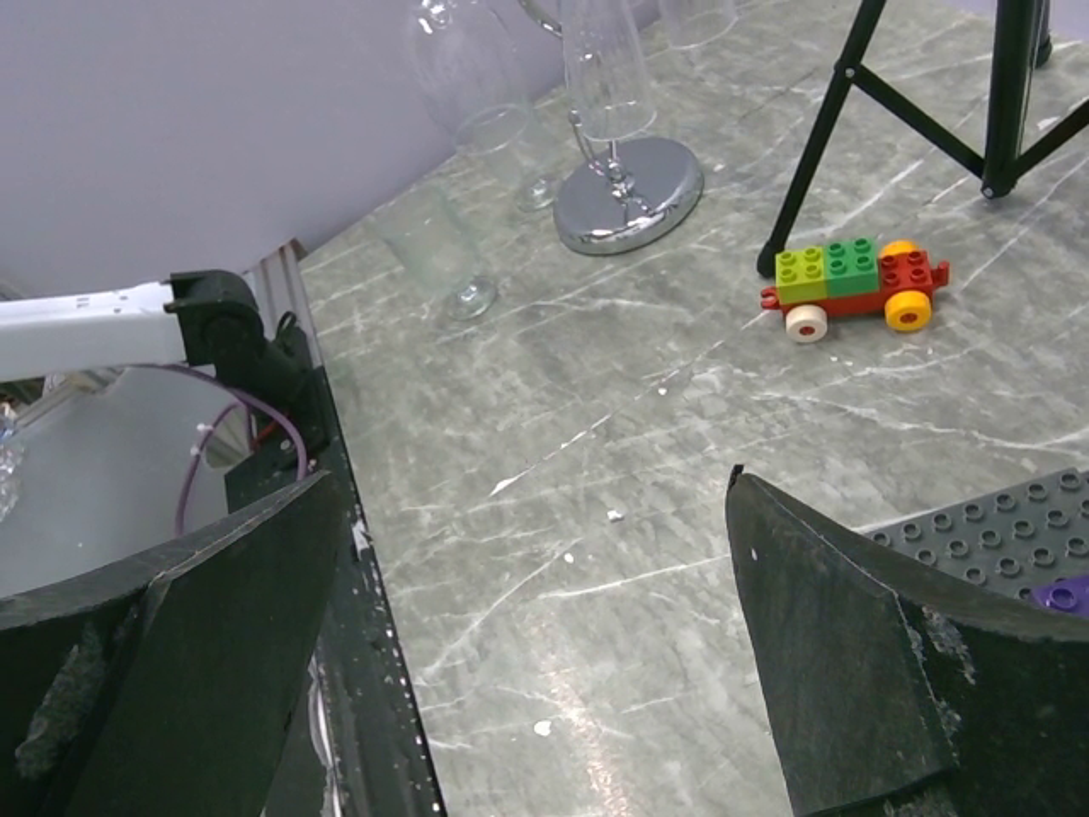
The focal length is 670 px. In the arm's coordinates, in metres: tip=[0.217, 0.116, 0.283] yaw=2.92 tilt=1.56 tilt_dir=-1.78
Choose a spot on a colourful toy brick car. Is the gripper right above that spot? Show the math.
Colourful toy brick car: pixel (841, 279)
Spot straight below the gripper: (746, 747)
Offset right in the image ≈ 0.114 m
Offset up in the image ≈ 0.262 m
Image right, in the arm's axes = (cos(yaw), sin(yaw)) = (cos(2.92), sin(2.92)) = (-0.976, 0.220)
Image up, in the arm's axes = (-sin(yaw), cos(yaw)) = (-0.220, -0.976)
Move = offset right * image right + offset up * image up = 0.114 * (-0.976, 0.220) + 0.262 * (-0.220, -0.976) = (-0.169, -0.231) m
Goal = tip + move = (0.217, 0.116) + (-0.169, -0.231) = (0.048, -0.115) m
Distance to move = sqrt((-0.169)^2 + (-0.231)^2) = 0.286 m
Lined up (within 0.02 m)? 0.286 >= 0.02, so no
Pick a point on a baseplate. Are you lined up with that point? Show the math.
Baseplate: pixel (1014, 540)
Spot straight below the gripper: (746, 747)
Offset right in the image ≈ 0.151 m
Offset up in the image ≈ 0.080 m
Image right, in the arm's axes = (cos(yaw), sin(yaw)) = (cos(2.92), sin(2.92)) = (-0.976, 0.220)
Image up, in the arm's axes = (-sin(yaw), cos(yaw)) = (-0.220, -0.976)
Move = offset right * image right + offset up * image up = 0.151 * (-0.976, 0.220) + 0.080 * (-0.220, -0.976) = (-0.165, -0.045) m
Goal = tip + move = (0.217, 0.116) + (-0.165, -0.045) = (0.052, 0.071) m
Distance to move = sqrt((-0.165)^2 + (-0.045)^2) = 0.171 m
Lined up (within 0.02 m)? 0.171 >= 0.02, so no
